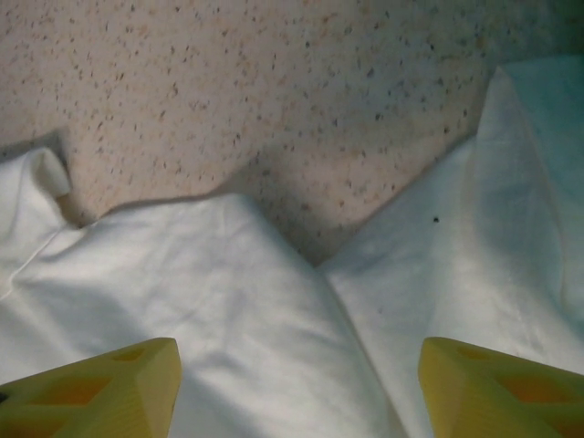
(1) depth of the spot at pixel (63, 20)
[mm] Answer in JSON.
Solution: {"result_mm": 202}
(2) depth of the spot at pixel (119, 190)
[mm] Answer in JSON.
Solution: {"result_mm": 190}
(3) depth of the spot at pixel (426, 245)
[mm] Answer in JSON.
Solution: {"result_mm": 140}
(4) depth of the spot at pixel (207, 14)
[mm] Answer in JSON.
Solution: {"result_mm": 171}
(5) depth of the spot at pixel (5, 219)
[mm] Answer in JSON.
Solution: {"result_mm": 220}
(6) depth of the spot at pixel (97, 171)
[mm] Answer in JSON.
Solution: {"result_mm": 195}
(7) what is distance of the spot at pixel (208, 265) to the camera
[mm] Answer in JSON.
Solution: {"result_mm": 173}
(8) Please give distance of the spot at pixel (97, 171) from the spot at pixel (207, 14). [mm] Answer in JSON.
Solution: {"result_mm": 101}
